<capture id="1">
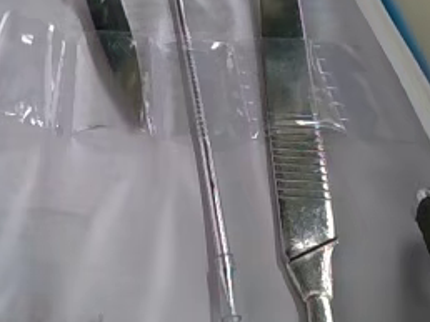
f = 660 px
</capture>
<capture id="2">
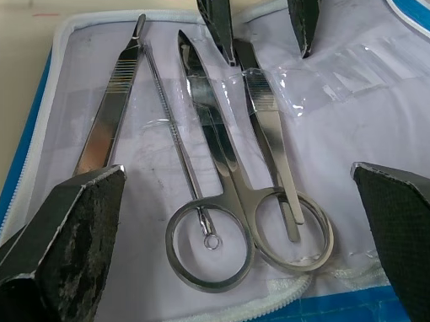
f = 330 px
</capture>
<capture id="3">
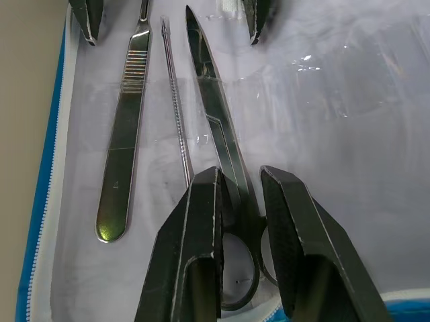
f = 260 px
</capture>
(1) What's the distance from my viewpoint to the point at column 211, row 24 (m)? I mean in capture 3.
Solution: 0.135
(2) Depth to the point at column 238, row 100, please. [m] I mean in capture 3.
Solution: 0.118
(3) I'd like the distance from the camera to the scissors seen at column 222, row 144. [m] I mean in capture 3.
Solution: 0.111
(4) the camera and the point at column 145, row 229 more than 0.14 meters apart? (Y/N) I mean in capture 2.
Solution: N
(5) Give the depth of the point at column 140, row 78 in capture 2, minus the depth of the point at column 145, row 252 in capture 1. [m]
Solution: 0.041
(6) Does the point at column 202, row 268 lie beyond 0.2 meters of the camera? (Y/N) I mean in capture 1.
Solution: N
